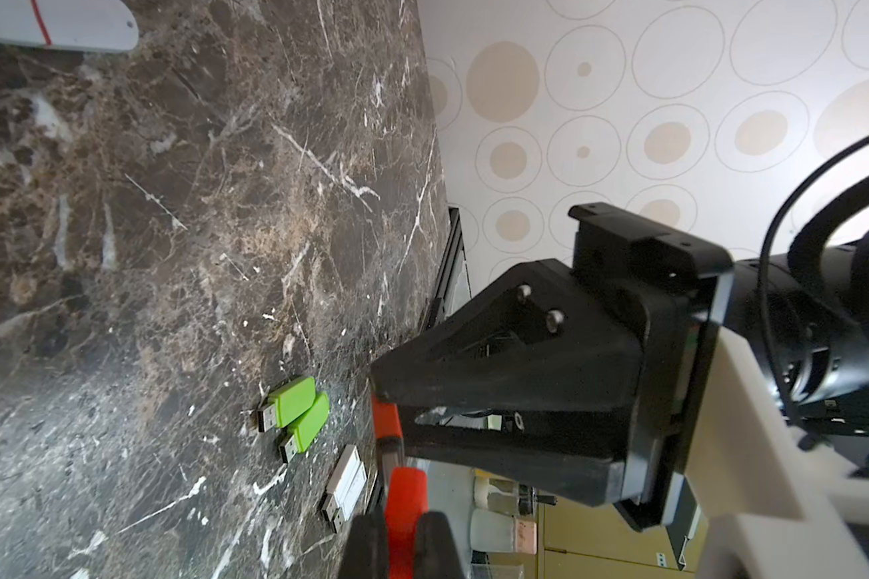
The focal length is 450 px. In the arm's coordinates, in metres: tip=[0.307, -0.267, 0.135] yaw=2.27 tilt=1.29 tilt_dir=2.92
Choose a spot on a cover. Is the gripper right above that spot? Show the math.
Cover: at (404, 496)
Going straight down, the gripper lands at: (16, 482)
Gap right in the picture ≈ 0.000 m
Gap up in the picture ≈ 0.008 m, ignoring height (the point only appears below the landing spot because of the viewpoint)
Picture right, in the arm's axes = (cos(yaw), sin(yaw)) = (cos(2.27), sin(2.27)) = (-0.644, 0.765)
Picture up, in the arm's axes = (-sin(yaw), cos(yaw)) = (-0.765, -0.644)
Move = gap right × picture right + gap up × picture up = 0.000 × (-0.644, 0.765) + 0.008 × (-0.765, -0.644) = (-0.006, -0.005) m
Target = tip + move = (0.307, -0.267) + (-0.006, -0.005) = (0.301, -0.272) m
Length of the move = √((-0.006)² + (-0.005)²) = 0.008 m
Lined up (within 0.02 m)? 0.008 < 0.02, so yes
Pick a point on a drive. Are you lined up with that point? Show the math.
Drive: at (346, 486)
Going straight down, the gripper lands at: (16, 482)
Gap right in the picture ≈ 0.223 m
Gap up in the picture ≈ -0.056 m
Picture right, in the arm's axes = (cos(yaw), sin(yaw)) = (cos(2.27), sin(2.27)) = (-0.644, 0.765)
Picture up, in the arm's axes = (-sin(yaw), cos(yaw)) = (-0.765, -0.644)
Move = gap right × picture right + gap up × picture up = 0.223 × (-0.644, 0.765) + (-0.056) × (-0.765, -0.644) = (-0.101, 0.207) m
Target = tip + move = (0.307, -0.267) + (-0.101, 0.207) = (0.206, -0.060) m
Length of the move = √((-0.101)² + 0.207²) = 0.230 m
Lined up (within 0.02 m)? 0.230 ≥ 0.02, so no
